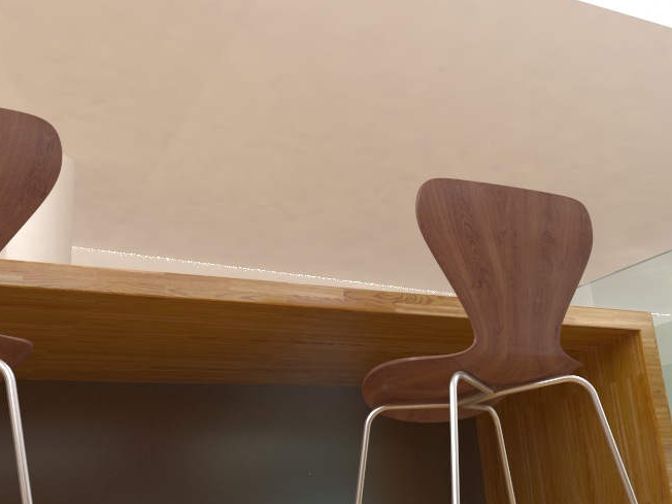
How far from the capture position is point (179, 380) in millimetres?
2383

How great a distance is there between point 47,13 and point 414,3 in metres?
2.04

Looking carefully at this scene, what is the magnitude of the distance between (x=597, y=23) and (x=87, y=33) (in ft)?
9.78

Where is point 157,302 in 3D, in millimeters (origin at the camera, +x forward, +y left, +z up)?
(1713, 330, -93)

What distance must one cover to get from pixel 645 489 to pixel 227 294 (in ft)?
3.70

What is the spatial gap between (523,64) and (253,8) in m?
1.77

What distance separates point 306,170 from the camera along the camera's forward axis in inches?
278

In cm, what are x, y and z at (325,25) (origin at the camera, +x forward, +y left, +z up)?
(537, 6, 134)

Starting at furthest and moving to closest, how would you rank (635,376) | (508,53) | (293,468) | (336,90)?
(336,90) > (508,53) > (293,468) > (635,376)

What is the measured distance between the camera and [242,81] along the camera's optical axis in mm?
5889

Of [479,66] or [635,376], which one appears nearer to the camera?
[635,376]

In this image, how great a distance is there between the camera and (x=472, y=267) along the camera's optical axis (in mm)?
1555

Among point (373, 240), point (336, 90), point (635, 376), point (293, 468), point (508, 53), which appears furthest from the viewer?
point (373, 240)

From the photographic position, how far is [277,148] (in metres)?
6.73

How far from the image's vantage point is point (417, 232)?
8292mm

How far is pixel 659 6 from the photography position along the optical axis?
212 inches

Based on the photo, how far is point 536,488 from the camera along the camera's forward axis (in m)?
2.50

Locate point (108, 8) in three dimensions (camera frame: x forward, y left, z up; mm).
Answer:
(5083, 1255, 1347)

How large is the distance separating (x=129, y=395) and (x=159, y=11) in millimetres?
3323

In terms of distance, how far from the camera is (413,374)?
1.57 metres

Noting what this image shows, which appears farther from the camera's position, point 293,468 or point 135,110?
point 135,110

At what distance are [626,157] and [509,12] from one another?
2.20m

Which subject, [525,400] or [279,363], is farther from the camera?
[525,400]
